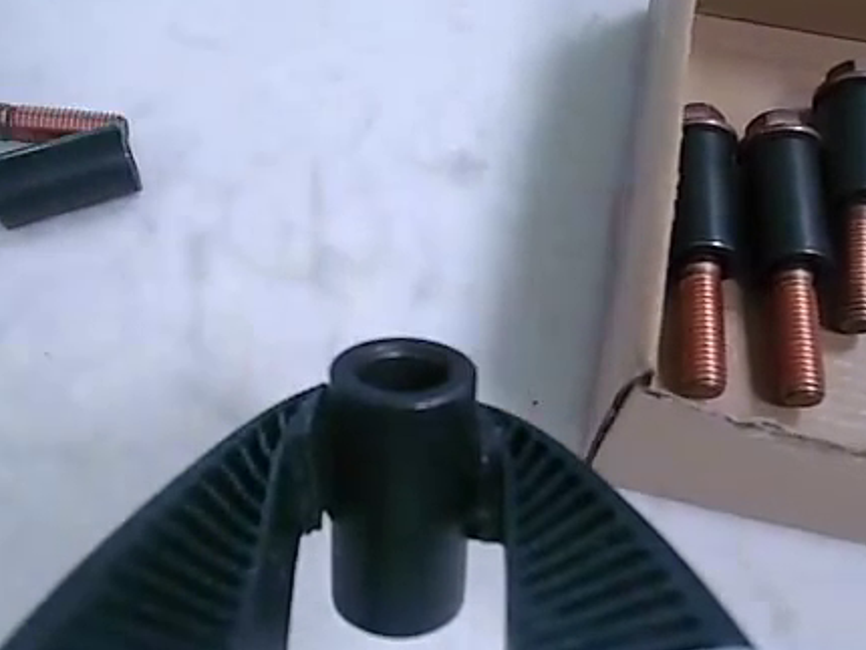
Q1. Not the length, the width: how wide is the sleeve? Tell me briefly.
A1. The width of the sleeve is 2.1 centimetres.

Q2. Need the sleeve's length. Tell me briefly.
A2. Taking its longest dimension, the sleeve measures about 4.2 centimetres.

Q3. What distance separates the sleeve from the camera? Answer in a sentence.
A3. The distance from the camera to the sleeve comes out to 11.8 centimetres.

